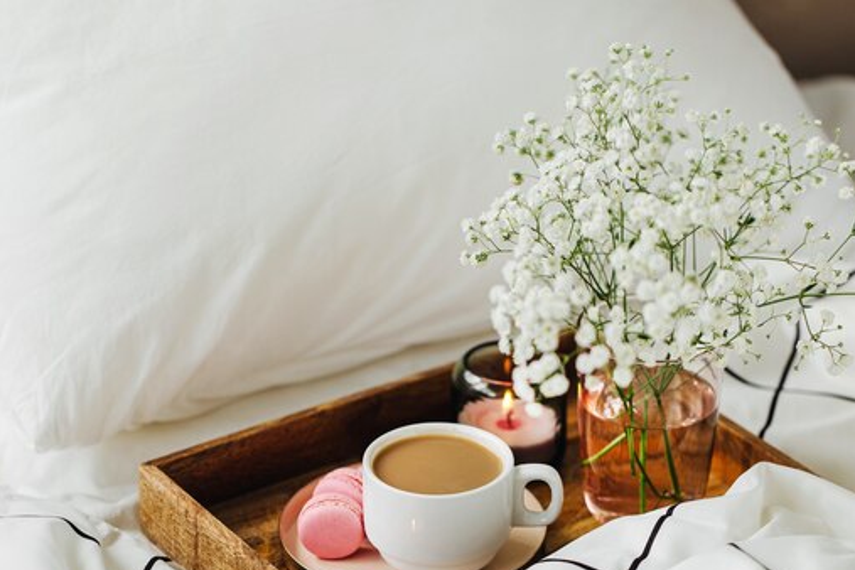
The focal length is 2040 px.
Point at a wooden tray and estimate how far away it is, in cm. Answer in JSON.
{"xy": [321, 439], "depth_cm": 136.9}
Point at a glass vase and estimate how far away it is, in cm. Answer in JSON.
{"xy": [648, 437], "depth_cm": 125.3}
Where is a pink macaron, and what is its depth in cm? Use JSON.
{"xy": [331, 525], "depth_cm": 123.7}
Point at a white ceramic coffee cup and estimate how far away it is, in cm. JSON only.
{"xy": [451, 515], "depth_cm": 118.4}
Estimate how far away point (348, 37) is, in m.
1.410
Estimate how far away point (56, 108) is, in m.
1.353
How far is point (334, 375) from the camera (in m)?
1.470
